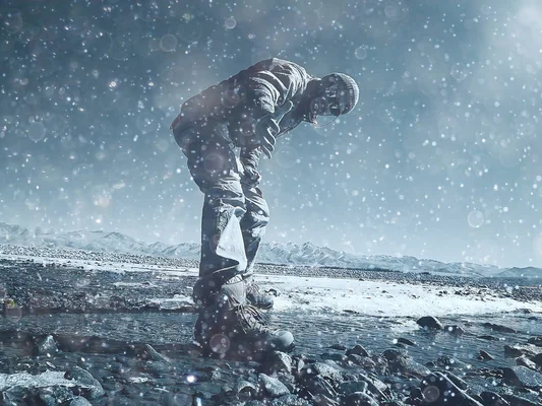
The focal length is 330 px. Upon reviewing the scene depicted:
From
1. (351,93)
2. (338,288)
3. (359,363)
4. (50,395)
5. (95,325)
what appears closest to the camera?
(50,395)

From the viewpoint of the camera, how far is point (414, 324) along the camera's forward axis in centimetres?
489

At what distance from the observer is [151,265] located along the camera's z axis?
71.1ft

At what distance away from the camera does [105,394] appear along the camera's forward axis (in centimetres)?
173

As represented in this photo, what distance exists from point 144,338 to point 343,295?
5904mm

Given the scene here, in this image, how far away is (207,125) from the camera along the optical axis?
143 inches

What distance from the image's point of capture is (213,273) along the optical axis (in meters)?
2.98

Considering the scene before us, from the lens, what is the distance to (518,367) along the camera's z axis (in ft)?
8.28

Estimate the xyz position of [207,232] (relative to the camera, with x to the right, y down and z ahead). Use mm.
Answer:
(-589, 278, 3073)

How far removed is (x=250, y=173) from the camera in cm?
403

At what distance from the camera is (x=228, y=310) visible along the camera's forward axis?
9.28ft

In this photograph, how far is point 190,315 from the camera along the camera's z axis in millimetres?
4381

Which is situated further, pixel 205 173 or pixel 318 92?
pixel 318 92

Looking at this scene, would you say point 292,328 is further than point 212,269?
Yes

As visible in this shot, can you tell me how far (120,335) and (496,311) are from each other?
812 cm

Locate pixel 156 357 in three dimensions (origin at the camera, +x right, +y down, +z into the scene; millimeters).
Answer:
(-822, 1108, 2357)

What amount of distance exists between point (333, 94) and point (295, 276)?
1535cm

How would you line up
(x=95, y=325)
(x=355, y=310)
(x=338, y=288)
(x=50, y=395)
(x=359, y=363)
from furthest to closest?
(x=338, y=288) → (x=355, y=310) → (x=95, y=325) → (x=359, y=363) → (x=50, y=395)

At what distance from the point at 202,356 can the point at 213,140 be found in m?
2.12

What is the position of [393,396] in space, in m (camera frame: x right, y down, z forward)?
(0.74, 1.17, 1.97)

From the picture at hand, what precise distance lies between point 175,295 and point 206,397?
4.61m

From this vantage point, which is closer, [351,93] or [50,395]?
[50,395]

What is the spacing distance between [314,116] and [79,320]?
378cm
